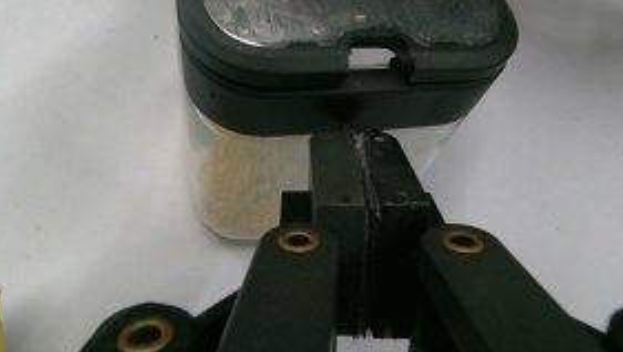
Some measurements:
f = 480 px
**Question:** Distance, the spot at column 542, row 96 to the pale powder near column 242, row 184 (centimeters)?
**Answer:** 16 centimeters

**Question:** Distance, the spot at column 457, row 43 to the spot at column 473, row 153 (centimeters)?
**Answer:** 10 centimeters

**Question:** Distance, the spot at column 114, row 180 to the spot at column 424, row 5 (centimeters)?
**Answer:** 12 centimeters

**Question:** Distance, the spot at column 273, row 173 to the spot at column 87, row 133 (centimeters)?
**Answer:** 9 centimeters

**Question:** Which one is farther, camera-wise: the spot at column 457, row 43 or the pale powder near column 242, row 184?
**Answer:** the pale powder near column 242, row 184

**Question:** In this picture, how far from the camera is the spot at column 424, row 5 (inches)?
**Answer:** 4 inches

